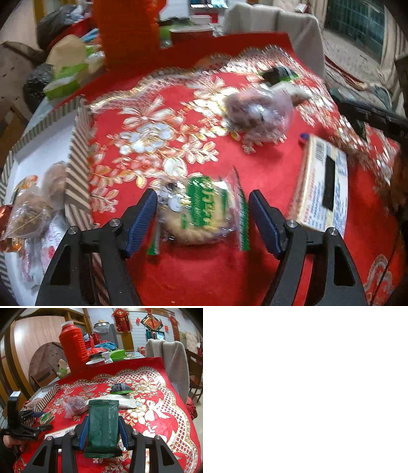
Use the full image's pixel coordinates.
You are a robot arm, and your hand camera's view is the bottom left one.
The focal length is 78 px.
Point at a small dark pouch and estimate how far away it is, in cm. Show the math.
Pixel: (120, 387)
Edge pixels: (111, 389), (131, 389)
Size in the image = 131 - 111 = 20 px
Actual size ≈ 5.7 cm
Depth = focal length * actual size / size in the image = 78 * 5.7 / 20 = 22.2 cm
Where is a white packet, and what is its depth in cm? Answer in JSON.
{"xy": [126, 402], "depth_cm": 19.6}
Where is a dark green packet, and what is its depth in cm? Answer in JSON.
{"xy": [103, 427], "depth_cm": 10.1}
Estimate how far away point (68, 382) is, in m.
0.39
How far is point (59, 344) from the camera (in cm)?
114.8
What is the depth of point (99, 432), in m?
0.10
